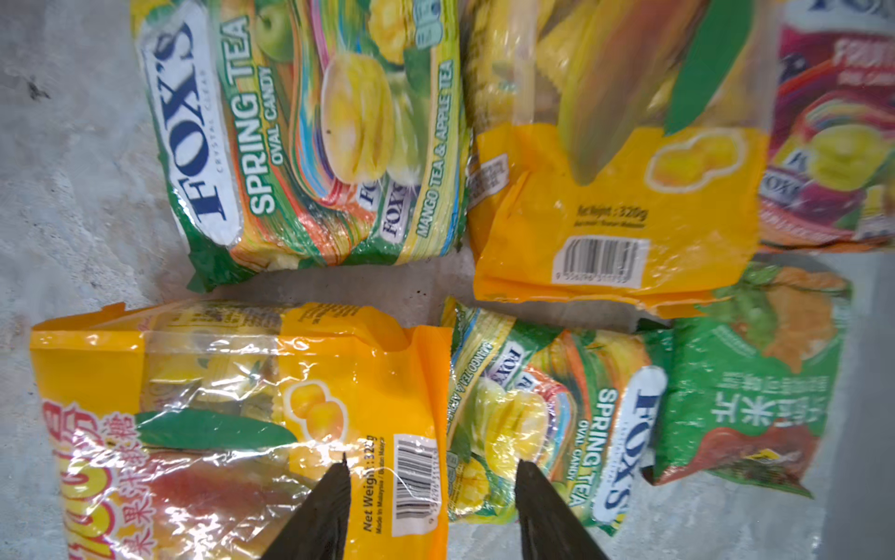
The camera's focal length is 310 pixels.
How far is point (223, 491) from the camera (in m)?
0.123
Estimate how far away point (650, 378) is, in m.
0.178
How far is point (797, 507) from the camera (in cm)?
24.6
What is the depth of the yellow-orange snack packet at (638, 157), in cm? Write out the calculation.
Physical size: about 12.5 cm
Edges: (473, 157), (764, 157)
Apparent size = 764 - 473 = 291 px
Depth = focal length * physical size / apparent size = 310 * 12.5 / 291 = 13.3 cm
